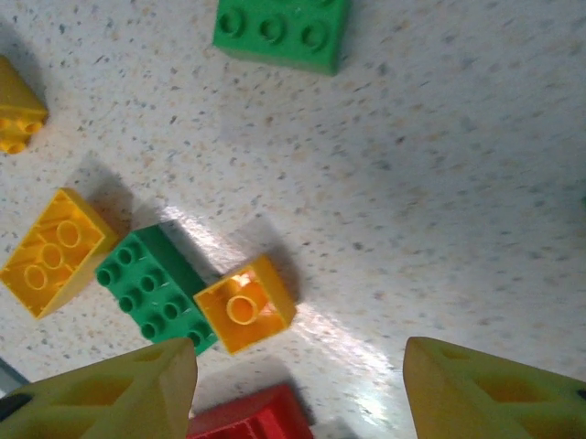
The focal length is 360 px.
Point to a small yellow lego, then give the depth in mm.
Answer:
(245, 305), 160 mm

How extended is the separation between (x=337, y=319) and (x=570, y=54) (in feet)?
0.456

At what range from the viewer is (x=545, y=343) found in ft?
0.486

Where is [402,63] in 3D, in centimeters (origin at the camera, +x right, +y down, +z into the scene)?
(4.3, -6.4, 14.3)

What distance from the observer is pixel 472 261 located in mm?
149

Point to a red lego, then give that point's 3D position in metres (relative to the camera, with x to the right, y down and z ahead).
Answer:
(247, 416), at (-0.021, 0.087, 0.160)

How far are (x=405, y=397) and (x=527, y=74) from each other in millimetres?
146

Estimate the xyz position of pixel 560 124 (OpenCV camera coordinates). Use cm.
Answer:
(10.1, -3.7, 13.4)

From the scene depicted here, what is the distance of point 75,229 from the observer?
0.172 meters

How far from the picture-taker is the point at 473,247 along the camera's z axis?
0.148 m

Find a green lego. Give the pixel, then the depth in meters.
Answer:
[156, 288], 0.161 meters

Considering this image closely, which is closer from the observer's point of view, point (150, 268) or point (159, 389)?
point (159, 389)

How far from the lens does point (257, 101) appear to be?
158mm

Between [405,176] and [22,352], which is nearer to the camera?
[405,176]

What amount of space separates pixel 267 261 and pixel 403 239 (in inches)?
2.42

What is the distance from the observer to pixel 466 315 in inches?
6.04

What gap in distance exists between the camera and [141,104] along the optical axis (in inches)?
6.71

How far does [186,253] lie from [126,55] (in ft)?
0.324

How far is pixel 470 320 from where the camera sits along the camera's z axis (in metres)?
0.153

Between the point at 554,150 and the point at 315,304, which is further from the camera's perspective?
the point at 315,304
